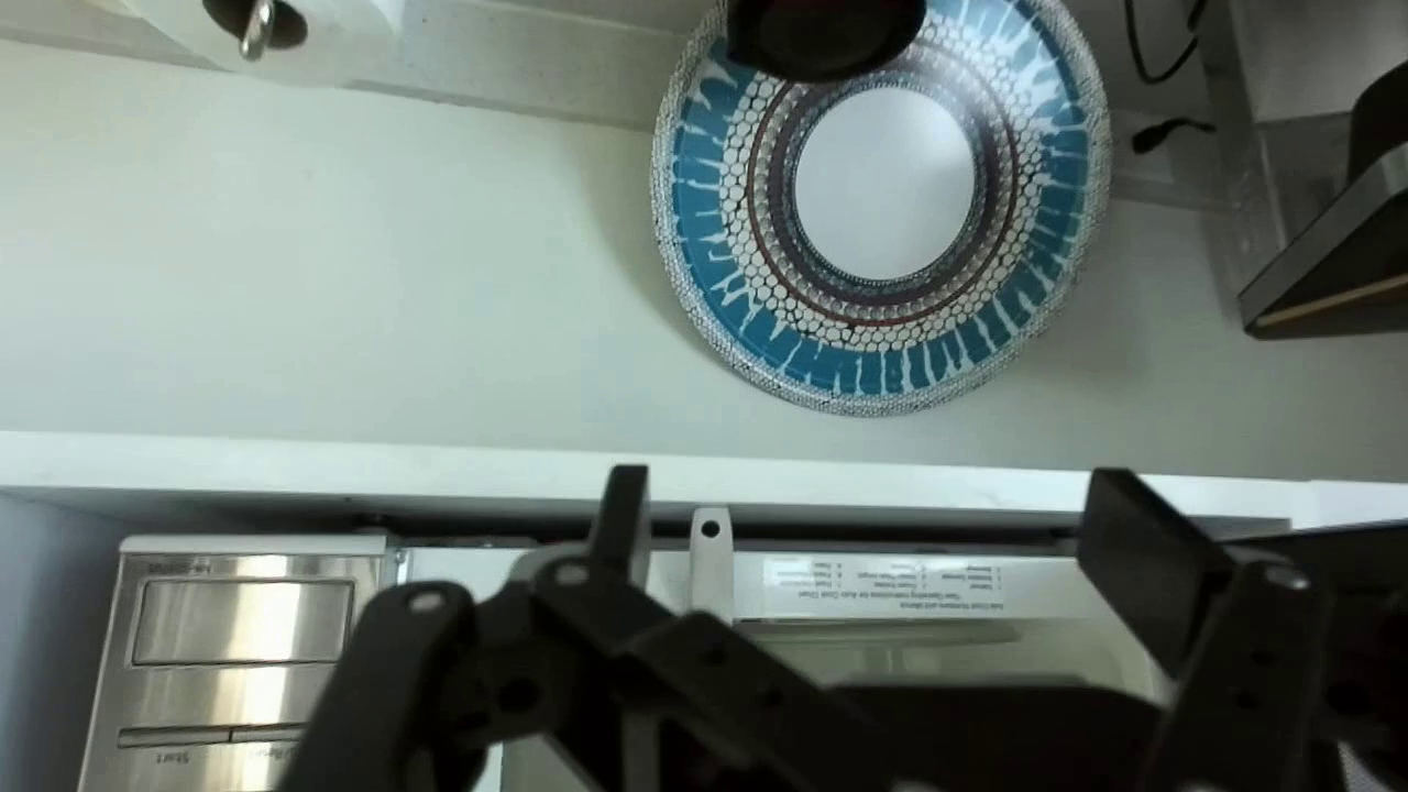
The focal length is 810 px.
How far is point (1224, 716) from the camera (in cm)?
8.2
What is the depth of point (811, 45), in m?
0.557
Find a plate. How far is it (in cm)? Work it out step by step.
Position in the image: (877, 201)
Endpoints: (653, 207), (1104, 207)
Size in the image = 1104 - 653 = 451 px
True size ≈ 42.8 cm
Depth = focal length * true size / size in the image = 810 * 42.8 / 451 = 76.9 cm
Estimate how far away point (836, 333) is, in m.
0.757
